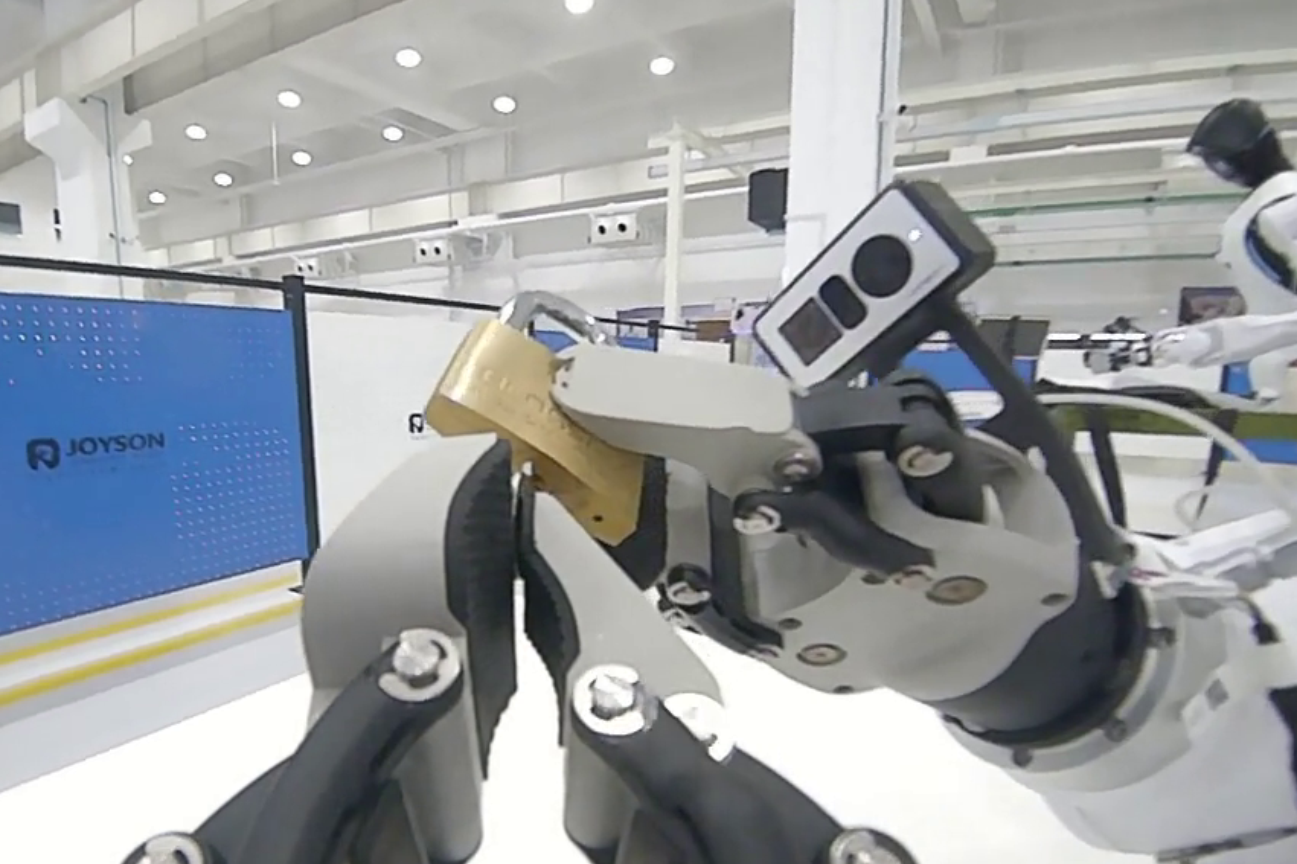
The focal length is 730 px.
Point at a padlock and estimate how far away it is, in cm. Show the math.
Pixel: (522, 406)
Edges: (450, 361), (642, 489)
Apparent size = sqrt((642 - 450)^2 + (489 - 361)^2) = 231 px
True size: about 4.6 cm
Depth = focal length * true size / apparent size = 730 * 4.6 / 231 = 14.5 cm
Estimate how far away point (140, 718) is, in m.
1.75
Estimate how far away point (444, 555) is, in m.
0.10
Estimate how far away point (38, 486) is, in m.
1.96
